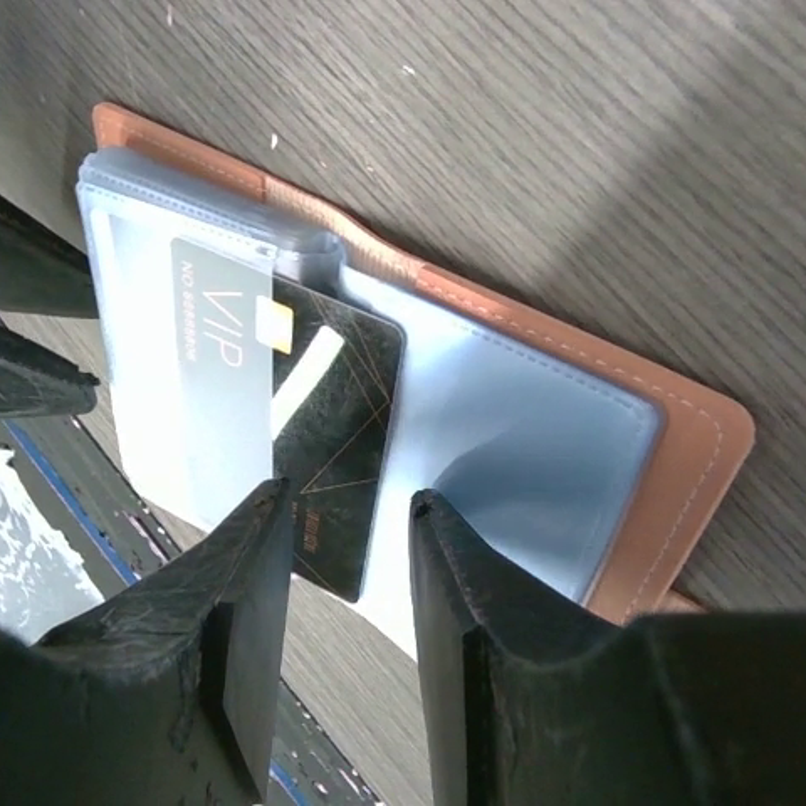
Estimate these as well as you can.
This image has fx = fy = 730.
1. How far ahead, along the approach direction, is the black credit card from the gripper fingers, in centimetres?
Approx. 1.2 centimeters
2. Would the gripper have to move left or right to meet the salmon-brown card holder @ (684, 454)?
Right
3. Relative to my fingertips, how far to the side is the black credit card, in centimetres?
0.3 centimeters left
